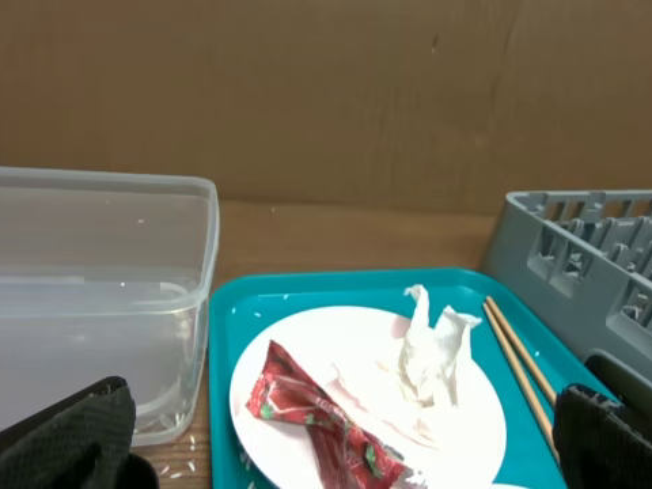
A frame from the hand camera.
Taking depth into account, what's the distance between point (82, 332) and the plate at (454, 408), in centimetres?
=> 24.1 centimetres
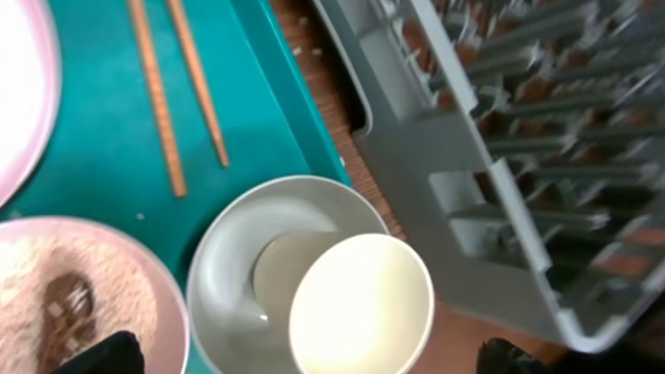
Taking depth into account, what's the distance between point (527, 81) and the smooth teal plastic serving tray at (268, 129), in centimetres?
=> 20.2 centimetres
